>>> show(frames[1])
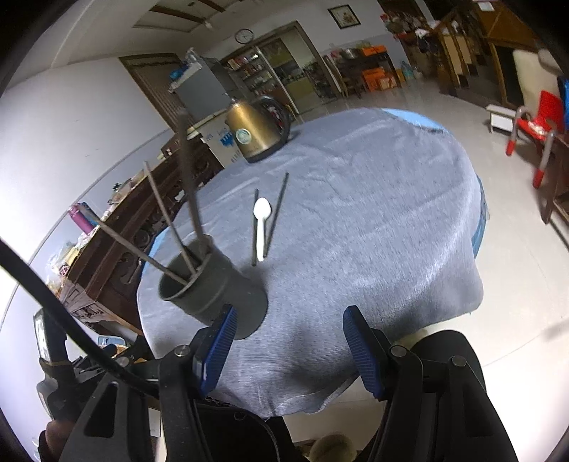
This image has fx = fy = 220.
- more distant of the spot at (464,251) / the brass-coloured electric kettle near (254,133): The brass-coloured electric kettle near (254,133)
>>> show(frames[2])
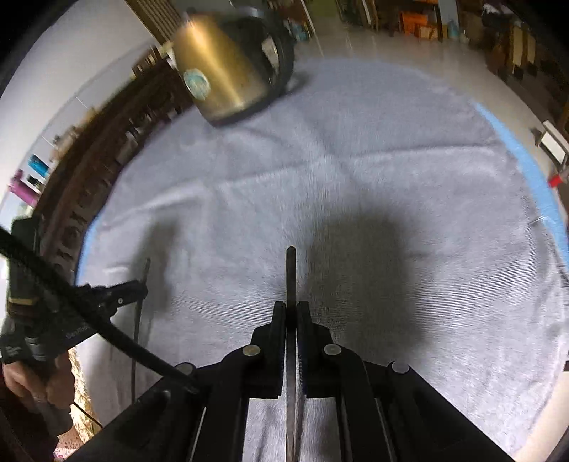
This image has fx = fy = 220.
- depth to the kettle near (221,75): 25 cm
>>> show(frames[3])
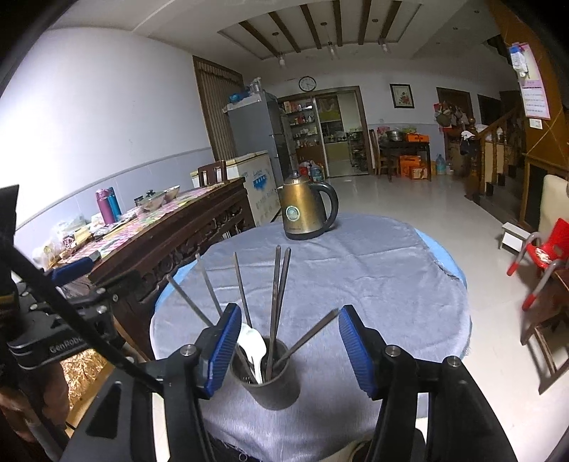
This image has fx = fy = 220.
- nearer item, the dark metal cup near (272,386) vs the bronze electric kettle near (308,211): The dark metal cup
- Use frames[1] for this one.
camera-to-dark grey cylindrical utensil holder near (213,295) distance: 20 cm
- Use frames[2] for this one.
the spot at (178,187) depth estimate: 33 cm
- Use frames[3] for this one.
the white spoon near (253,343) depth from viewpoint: 27 cm
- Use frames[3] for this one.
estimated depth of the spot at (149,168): 163 cm
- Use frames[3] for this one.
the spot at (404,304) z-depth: 43 cm
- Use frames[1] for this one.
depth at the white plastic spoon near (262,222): 37 cm
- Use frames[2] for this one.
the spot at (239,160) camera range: 30 cm
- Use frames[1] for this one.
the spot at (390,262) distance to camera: 21 cm
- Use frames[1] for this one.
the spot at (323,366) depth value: 19 cm
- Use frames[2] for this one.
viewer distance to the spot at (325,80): 33 cm
